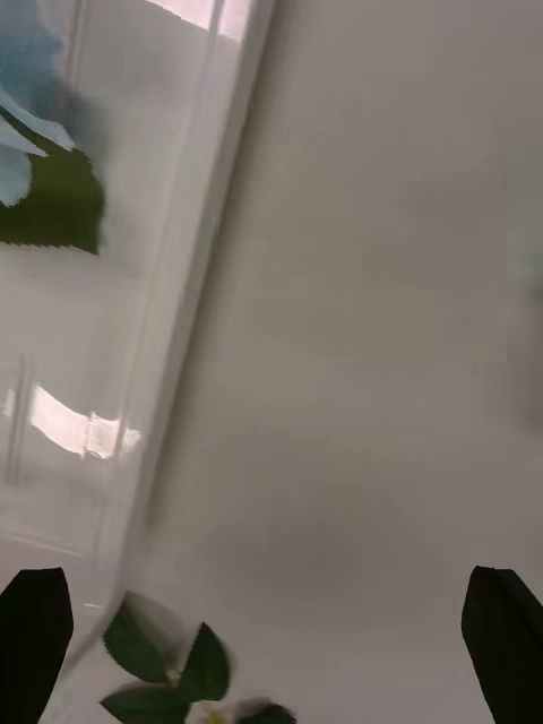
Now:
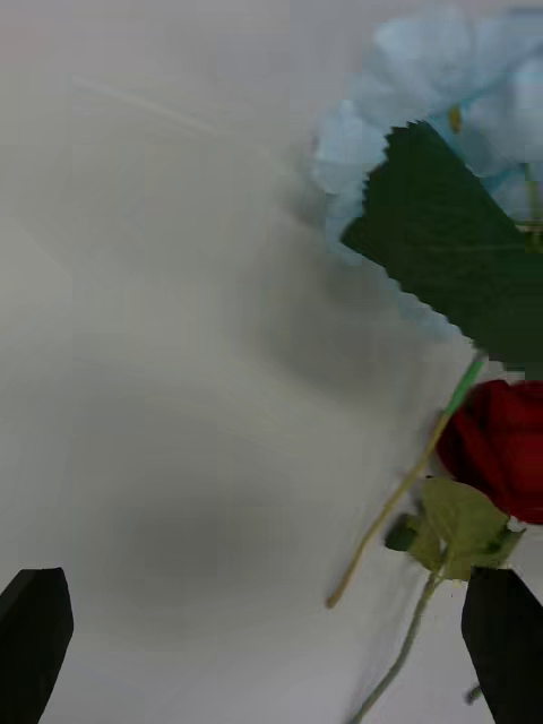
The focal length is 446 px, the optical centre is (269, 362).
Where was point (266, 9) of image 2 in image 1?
[498, 157]
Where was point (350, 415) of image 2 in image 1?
out of view
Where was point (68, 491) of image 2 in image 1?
[368, 550]
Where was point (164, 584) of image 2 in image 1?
[447, 627]
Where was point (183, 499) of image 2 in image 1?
[460, 550]
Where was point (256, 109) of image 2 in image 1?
[497, 230]
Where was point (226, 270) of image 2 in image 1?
[484, 358]
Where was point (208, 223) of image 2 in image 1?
[466, 325]
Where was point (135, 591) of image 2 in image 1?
[423, 633]
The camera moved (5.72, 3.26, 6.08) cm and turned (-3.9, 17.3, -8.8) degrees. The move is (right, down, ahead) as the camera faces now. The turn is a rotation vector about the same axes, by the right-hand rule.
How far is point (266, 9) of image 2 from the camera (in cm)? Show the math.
Same point in image 1: (498, 157)
Lens distortion: too large to triangulate
Depth by eye ≈ 16.1 cm
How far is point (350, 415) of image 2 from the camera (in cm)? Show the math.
Same point in image 1: out of view, so can't triangulate
Depth by eye ≈ 23.7 cm
